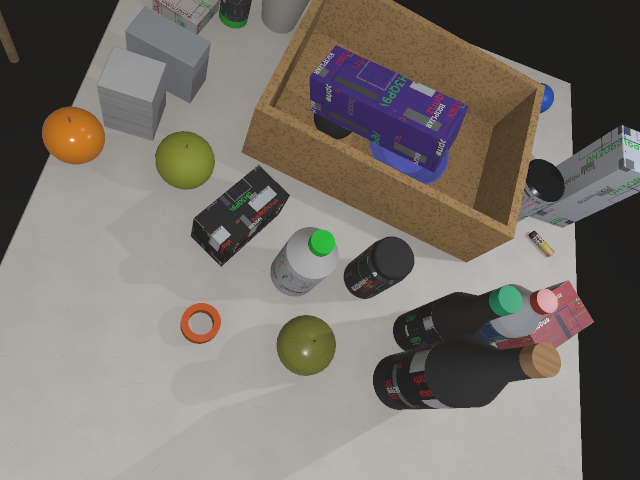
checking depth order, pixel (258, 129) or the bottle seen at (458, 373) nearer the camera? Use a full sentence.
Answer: Measured from the camera, the closer of pixel (258, 129) and the bottle seen at (458, 373) is the bottle seen at (458, 373).
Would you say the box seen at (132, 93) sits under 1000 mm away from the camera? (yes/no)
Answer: yes
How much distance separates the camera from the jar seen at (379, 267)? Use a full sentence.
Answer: The jar seen at (379, 267) has a depth from the camera of 622 mm.
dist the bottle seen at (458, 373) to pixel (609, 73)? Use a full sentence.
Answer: The actual distance between the bottle seen at (458, 373) and pixel (609, 73) is close to 2446 mm.
